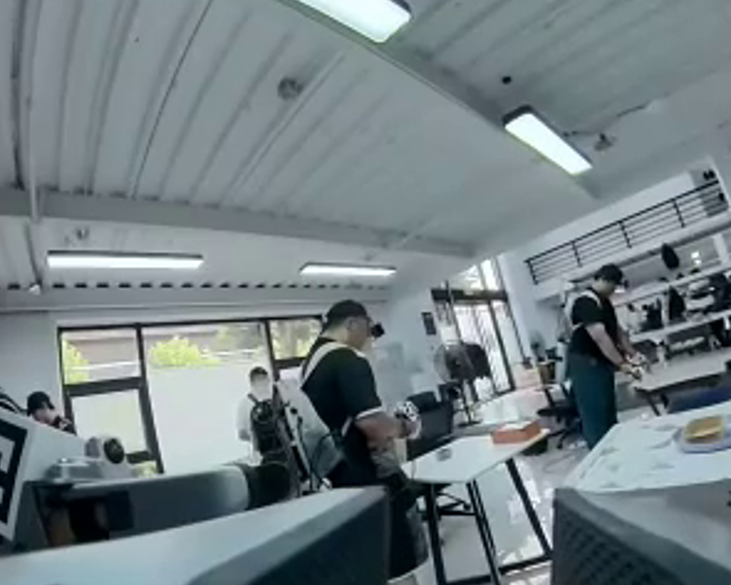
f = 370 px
From the camera's point of view, which is nearer: point <702, 87> or point <494, 350>?
point <702, 87>
What's the camera's distance to point <308, 308>?
5.45 metres
Could you estimate how far point <177, 402> is from the camera?
4.36 metres
Which one is closer to the lens, point <511, 281> or point <400, 549>, in this image?
point <400, 549>
Point <499, 154> is how far from the camera?
2.95 metres
